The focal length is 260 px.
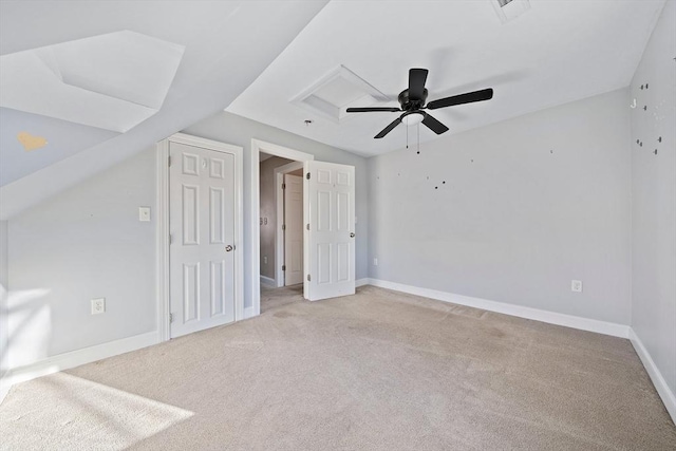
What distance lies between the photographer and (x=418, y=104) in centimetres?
228

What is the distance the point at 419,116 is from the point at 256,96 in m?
1.57

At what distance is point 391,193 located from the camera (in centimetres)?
445

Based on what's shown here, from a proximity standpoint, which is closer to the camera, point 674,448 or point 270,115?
point 674,448

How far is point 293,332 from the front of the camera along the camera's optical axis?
264cm

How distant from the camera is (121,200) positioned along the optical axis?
7.32 feet

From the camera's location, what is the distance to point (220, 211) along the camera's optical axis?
2.84 m

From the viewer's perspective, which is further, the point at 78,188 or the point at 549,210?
the point at 549,210

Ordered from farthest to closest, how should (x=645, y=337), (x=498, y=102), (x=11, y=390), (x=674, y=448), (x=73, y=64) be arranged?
(x=498, y=102) > (x=645, y=337) > (x=11, y=390) > (x=674, y=448) > (x=73, y=64)

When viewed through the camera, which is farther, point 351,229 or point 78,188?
point 351,229

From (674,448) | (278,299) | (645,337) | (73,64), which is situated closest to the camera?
(73,64)

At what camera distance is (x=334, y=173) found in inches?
157

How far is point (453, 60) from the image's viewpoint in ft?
6.72

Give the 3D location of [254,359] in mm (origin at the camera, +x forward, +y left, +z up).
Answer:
(2102, 668, -1067)

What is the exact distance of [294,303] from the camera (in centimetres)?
358

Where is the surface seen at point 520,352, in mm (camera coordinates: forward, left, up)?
(2225, -1534, -1067)

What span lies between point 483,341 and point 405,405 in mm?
1259

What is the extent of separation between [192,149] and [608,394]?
376cm

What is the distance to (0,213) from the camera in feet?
5.21

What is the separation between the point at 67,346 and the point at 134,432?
1177 mm

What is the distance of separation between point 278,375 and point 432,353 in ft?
4.15

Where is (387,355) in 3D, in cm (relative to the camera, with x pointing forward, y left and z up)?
(218, -41, -107)

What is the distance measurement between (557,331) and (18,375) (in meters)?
4.46
